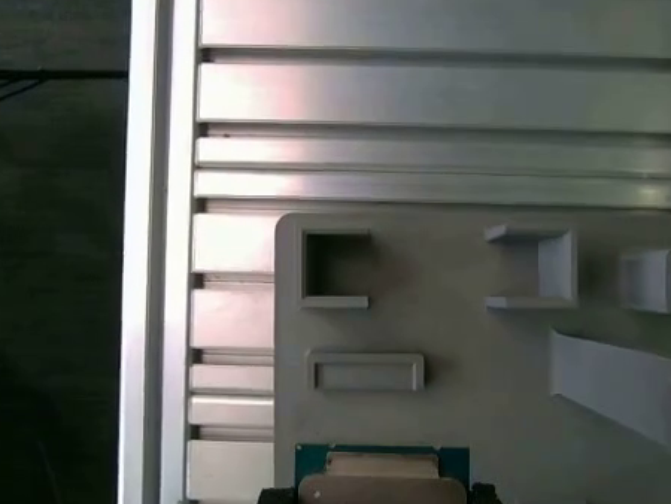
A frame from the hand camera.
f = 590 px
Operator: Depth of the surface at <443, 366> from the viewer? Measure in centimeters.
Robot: 29.8 centimeters
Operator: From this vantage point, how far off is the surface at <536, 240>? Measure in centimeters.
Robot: 28.5 centimeters
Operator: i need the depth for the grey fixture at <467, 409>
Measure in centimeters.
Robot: 29.6 centimeters
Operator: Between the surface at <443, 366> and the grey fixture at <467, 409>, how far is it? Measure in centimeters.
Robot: 2.5 centimeters
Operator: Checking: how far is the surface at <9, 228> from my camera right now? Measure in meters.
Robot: 1.173 meters
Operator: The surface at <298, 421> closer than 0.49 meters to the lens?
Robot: yes
